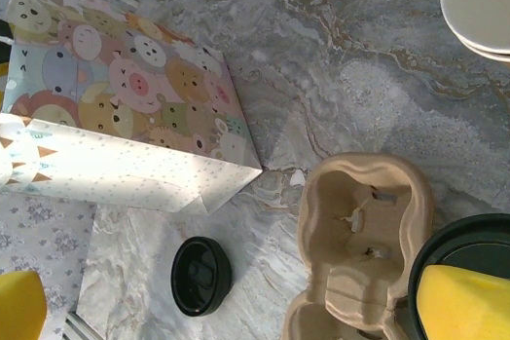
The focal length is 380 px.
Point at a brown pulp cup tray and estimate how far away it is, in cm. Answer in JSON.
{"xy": [366, 205], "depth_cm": 32.8}
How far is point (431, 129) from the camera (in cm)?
30.5
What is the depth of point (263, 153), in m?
0.448
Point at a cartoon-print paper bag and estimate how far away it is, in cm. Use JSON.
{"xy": [122, 113], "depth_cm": 34.0}
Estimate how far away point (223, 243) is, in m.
0.468
